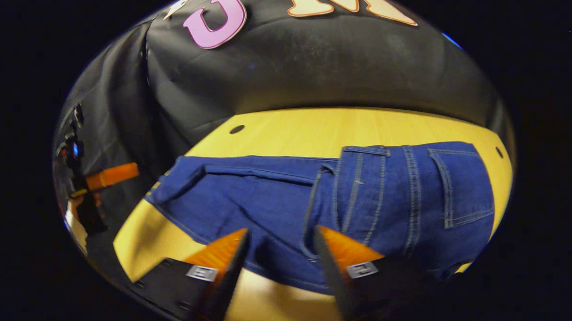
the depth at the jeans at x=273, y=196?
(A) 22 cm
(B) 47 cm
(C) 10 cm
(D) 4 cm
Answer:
A
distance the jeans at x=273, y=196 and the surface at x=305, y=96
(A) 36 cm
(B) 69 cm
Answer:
A
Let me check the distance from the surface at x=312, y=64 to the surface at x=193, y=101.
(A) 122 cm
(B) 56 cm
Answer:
B
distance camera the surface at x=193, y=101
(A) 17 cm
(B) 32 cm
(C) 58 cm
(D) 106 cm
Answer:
C
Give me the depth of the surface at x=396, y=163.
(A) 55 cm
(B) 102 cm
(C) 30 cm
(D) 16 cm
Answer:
D
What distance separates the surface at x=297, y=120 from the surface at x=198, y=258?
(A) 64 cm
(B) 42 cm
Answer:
B
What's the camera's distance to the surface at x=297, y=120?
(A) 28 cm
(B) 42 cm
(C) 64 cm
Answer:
B
